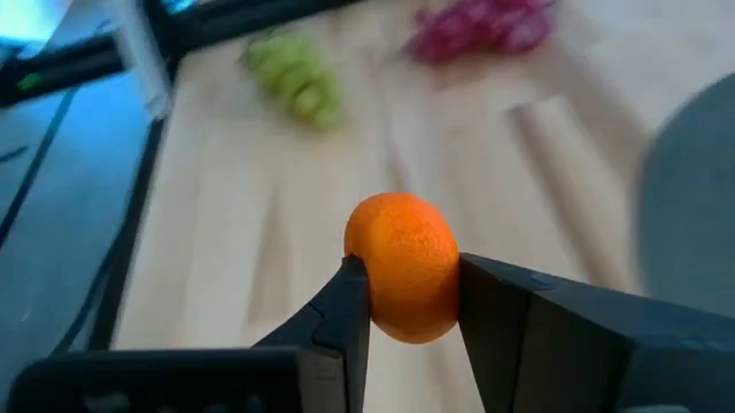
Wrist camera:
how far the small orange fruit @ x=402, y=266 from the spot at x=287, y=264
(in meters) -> 0.186 m
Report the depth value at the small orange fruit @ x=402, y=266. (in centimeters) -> 9.3 cm
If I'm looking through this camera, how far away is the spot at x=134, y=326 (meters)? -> 0.263 m
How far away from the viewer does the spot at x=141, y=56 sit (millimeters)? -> 389 mm
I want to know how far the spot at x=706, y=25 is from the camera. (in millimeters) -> 302 mm
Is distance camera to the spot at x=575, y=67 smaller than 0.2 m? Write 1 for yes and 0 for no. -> 0
